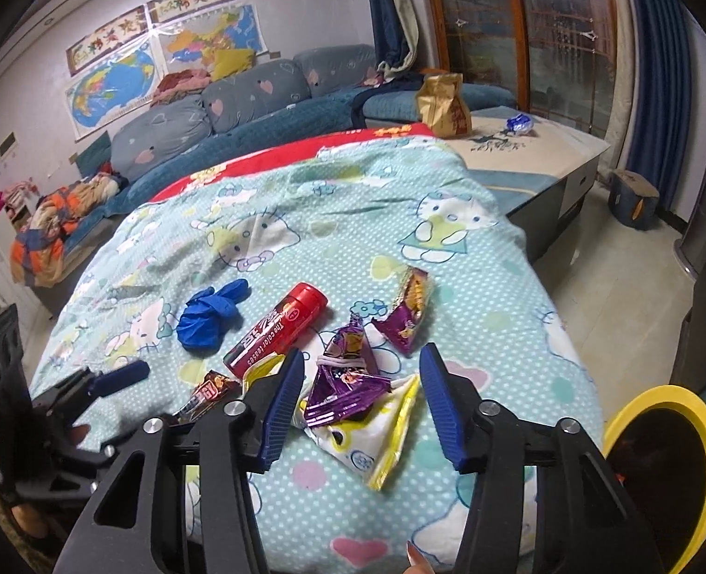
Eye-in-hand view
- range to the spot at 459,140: 0.88 metres
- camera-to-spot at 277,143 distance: 1.74 metres
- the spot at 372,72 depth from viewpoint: 2.33 metres
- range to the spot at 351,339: 0.16 metres
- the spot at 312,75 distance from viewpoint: 2.17 metres
